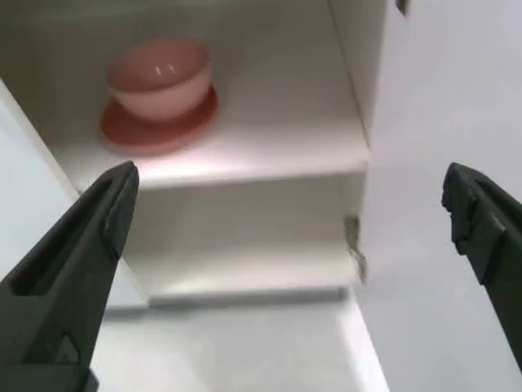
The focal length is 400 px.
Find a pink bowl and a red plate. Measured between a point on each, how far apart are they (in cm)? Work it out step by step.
Pink bowl: at (161, 73), depth ≈ 56.0 cm
Red plate: at (134, 136), depth ≈ 49.9 cm
Gap in the image plane ≈ 9.7 cm
Depth gap = 56.0 − 49.9 = 6.1 cm
Distance = √(gap in the image plane² + depth gap²) = √(9.7² + 6.1²) = 11.5 cm
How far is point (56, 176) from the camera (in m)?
0.46
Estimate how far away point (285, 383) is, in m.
0.66
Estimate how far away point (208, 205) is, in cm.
76.5
